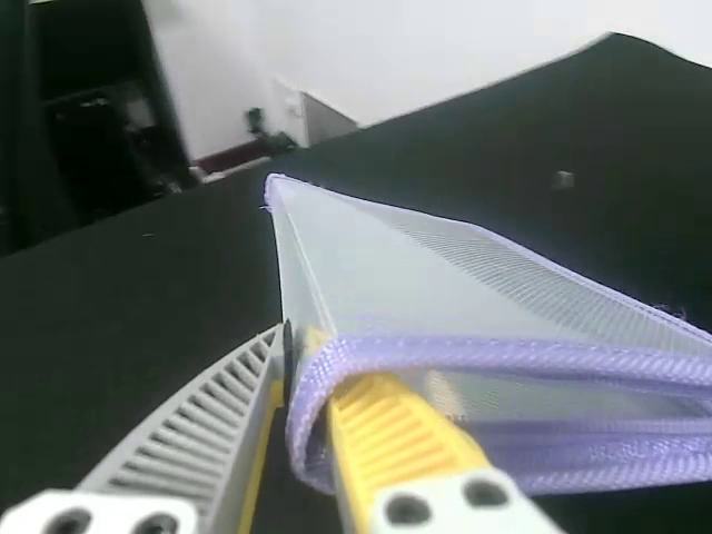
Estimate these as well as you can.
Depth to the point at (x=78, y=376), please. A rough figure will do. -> 30 cm.
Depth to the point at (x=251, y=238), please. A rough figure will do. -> 39 cm.
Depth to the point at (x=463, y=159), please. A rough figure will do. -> 46 cm.
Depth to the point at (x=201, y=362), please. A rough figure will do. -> 30 cm.
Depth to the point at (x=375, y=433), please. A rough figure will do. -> 10 cm.
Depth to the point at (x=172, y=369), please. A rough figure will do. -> 30 cm.
